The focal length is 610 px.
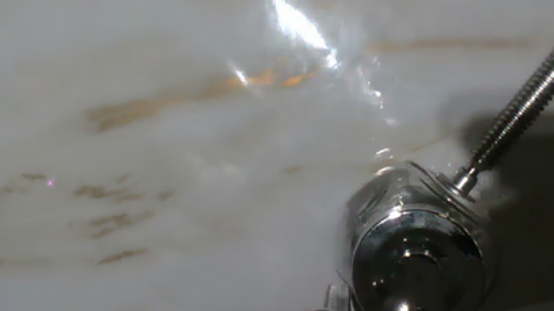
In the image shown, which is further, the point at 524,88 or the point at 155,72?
the point at 155,72

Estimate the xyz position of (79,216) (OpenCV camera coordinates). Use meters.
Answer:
(-0.107, 0.033, 0.351)

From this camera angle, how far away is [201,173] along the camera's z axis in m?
0.337

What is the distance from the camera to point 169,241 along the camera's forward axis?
0.345 meters

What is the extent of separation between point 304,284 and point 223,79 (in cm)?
11.9

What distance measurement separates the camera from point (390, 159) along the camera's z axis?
12.57 inches

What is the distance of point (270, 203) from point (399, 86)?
0.093 m

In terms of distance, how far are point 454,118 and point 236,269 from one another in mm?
143

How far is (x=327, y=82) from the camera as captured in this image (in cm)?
31.9

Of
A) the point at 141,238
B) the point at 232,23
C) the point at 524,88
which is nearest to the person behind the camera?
the point at 524,88

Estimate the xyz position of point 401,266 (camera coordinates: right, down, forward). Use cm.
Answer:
(5.0, 4.5, 24.3)

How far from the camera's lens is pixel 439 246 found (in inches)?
9.44

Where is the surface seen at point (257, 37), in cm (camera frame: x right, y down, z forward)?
(-1.0, -6.2, 32.3)

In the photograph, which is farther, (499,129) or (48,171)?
(48,171)

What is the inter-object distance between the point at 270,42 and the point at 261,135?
4.9 cm

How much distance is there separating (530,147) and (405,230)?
0.353ft

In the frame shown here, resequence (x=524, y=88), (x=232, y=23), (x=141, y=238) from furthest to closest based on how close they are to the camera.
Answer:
(x=141, y=238) → (x=232, y=23) → (x=524, y=88)

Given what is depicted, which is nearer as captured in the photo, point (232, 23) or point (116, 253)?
point (232, 23)

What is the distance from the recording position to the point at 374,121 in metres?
0.318

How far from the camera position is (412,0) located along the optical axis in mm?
307

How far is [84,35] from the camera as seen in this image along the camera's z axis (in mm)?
337

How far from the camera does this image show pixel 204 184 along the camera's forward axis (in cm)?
33.7

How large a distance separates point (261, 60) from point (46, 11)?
0.379ft
